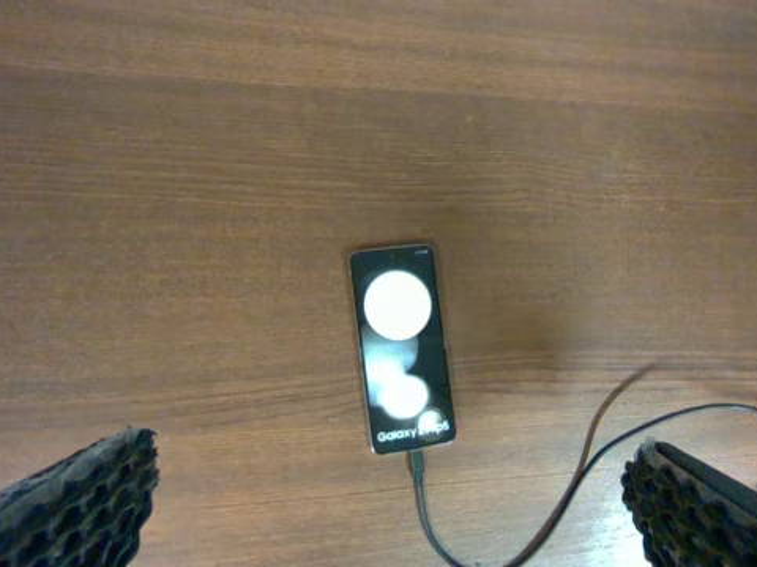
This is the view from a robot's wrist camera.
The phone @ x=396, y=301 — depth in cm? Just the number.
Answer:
42.2
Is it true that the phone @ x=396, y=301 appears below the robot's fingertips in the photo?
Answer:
no
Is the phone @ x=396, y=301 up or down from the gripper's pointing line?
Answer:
down
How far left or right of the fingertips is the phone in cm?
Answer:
left: 0.5
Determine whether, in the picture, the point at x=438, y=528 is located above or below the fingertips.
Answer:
below
